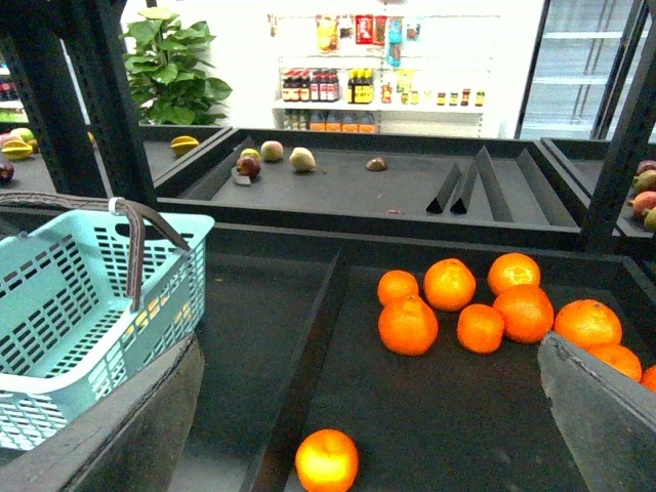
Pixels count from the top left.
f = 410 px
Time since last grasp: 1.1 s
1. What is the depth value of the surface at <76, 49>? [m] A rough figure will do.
0.78 meters
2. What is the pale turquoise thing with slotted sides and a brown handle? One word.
Basket
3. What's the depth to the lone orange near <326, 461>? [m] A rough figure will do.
0.46 meters
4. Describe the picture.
Two gripper fingers reach over a dark produce display with oranges and a turquoise basket, with other fruit, bottles on a shelf and a leafy plant behind.
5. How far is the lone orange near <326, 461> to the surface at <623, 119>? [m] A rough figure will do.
0.74 meters
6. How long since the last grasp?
1.1 seconds
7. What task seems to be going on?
A gripper seems to be picking or sorting fruit at a produce display.
